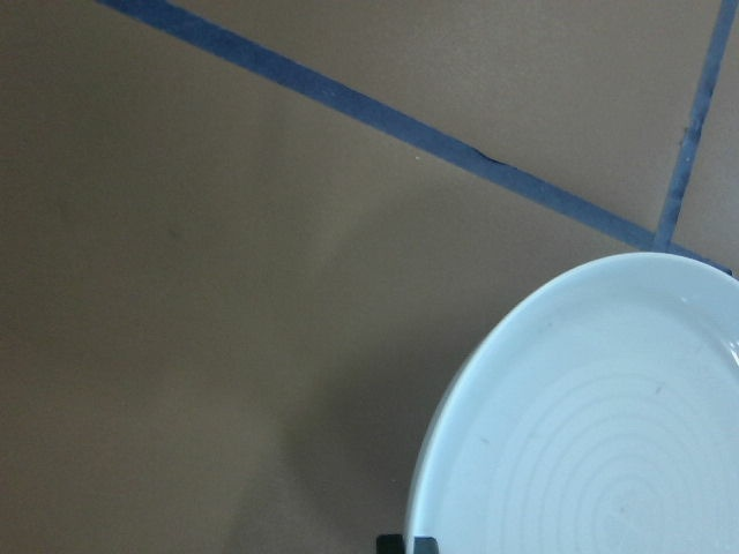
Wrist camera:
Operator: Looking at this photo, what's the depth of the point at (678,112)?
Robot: 9.7 in from the camera.
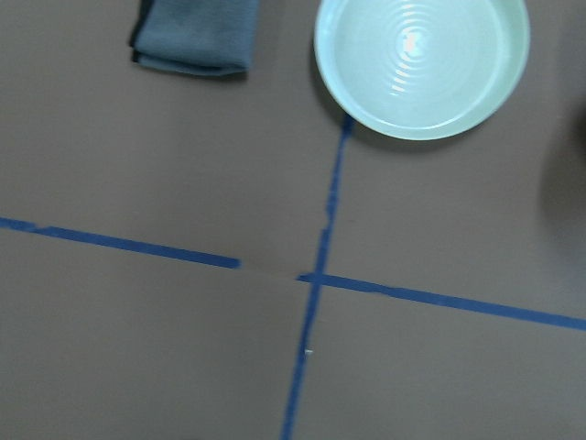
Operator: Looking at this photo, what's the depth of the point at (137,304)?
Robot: 15.4 in from the camera.
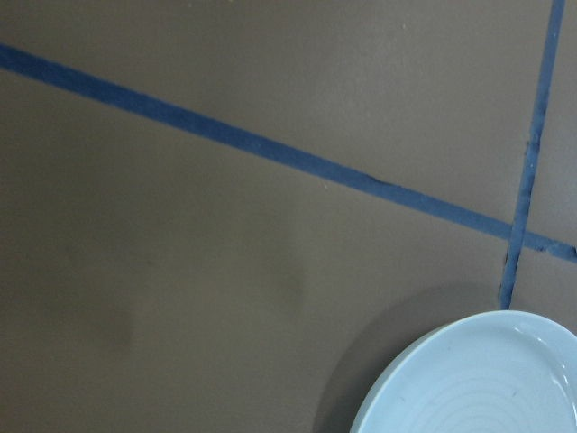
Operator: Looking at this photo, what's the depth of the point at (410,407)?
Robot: 8.7 in from the camera.
